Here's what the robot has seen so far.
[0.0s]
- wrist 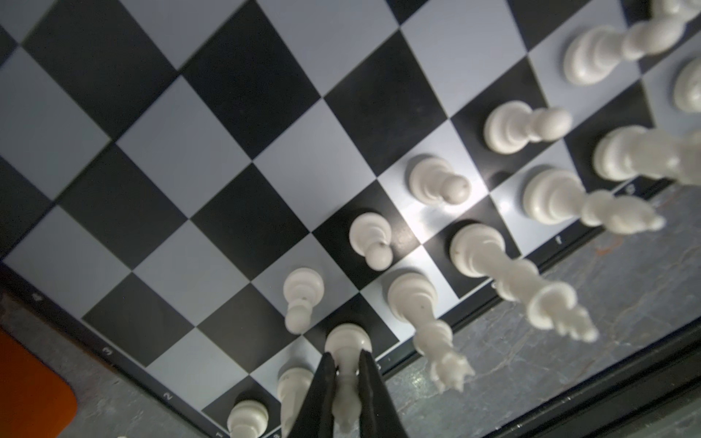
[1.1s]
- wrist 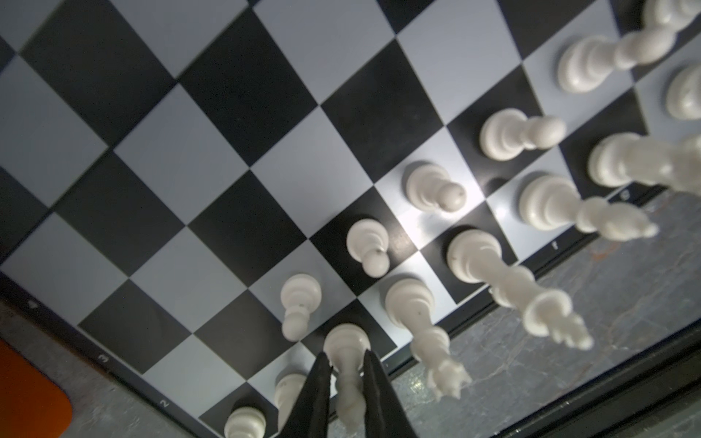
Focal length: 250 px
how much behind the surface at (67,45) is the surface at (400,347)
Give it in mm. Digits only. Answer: 38
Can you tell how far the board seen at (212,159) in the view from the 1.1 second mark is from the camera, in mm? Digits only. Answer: 84
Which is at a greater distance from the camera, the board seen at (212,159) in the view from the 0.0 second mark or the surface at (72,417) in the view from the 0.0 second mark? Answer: surface at (72,417) in the view from the 0.0 second mark
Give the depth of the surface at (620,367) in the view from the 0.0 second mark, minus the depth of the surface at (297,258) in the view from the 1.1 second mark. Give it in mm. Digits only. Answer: 52
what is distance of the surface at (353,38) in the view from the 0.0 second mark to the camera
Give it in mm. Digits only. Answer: 77
